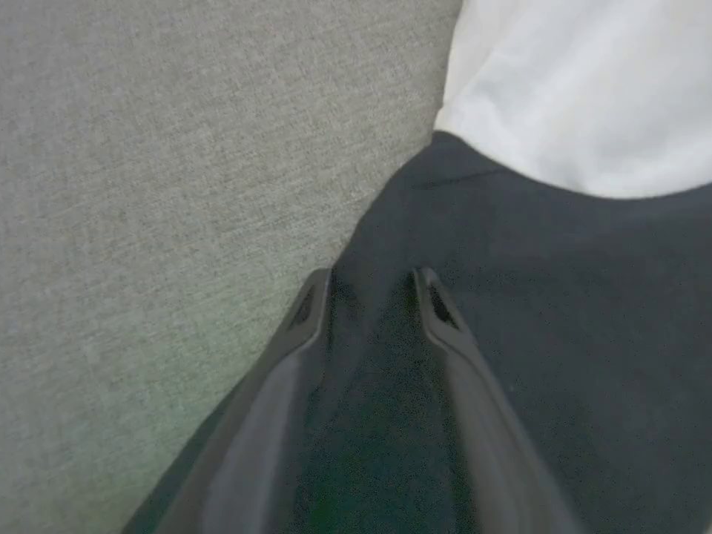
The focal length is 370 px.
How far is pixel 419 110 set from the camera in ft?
0.355

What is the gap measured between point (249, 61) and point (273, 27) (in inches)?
0.61

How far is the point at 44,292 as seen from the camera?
4.24 inches

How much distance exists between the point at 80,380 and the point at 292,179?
8.3cm

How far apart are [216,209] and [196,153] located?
0.021 m

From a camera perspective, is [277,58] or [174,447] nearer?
[174,447]

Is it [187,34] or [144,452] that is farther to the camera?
[187,34]

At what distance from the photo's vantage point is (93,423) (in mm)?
99

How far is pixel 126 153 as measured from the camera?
114mm

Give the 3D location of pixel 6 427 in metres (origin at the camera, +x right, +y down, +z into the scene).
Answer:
(-0.101, 0.047, 0.101)

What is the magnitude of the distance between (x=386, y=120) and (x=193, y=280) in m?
0.074

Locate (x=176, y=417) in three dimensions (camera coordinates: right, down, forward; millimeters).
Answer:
(-48, 41, 98)

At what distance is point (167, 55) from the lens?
0.121 meters

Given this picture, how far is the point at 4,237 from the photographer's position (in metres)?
0.113

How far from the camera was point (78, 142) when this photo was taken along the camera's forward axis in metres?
0.117

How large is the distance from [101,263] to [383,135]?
0.093 meters

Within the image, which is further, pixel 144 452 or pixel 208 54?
pixel 208 54

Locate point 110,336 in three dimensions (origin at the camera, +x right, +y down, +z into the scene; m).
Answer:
(-0.070, 0.020, 0.103)

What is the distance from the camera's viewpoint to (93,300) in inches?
4.15

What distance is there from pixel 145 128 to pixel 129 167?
0.046ft

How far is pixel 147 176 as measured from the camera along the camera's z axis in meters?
0.112
